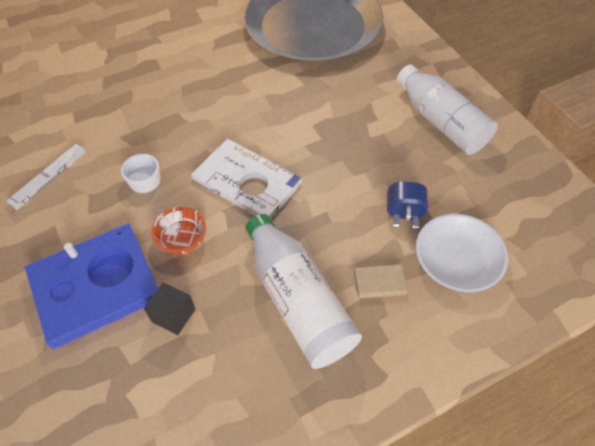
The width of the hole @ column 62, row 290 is 25mm.
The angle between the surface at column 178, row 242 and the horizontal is 0°.
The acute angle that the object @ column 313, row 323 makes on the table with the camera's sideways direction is 61°.
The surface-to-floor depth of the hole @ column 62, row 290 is 4mm.
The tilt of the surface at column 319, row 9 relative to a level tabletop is 0°.
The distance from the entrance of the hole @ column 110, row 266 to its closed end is 14mm.
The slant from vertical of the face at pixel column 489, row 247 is 55°.
